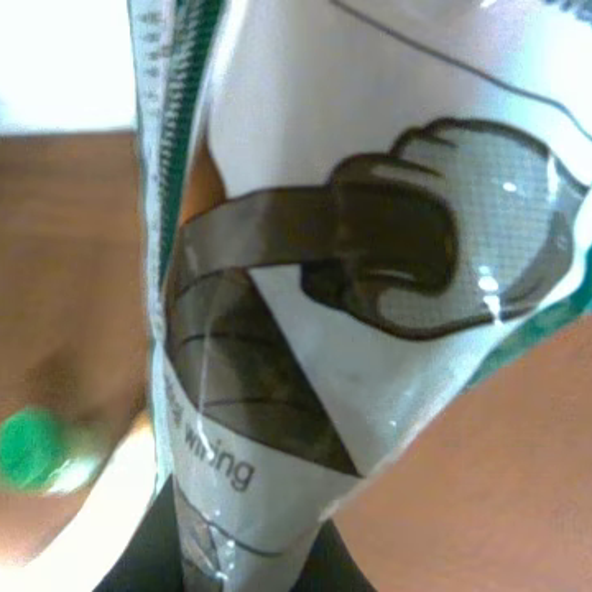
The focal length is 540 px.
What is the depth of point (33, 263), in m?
0.667
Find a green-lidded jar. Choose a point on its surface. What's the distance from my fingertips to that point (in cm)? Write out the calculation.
Where the fingertips would meet: pixel (229, 490), depth ≈ 9.5 cm
Green-lidded jar: pixel (46, 453), depth ≈ 46.5 cm
Ahead = object depth - fingertip depth = 46.5 - 9.5 = 37.0 cm
Right of the fingertips ≈ -16.0 cm
Down from the fingertips ≈ 10.4 cm
Distance = √(ahead² + right² + down²) = √(37.0² + (-16.0)² + 10.4²) = 41.6 cm
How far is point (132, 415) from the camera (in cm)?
53.4
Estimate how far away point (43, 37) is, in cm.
57.4
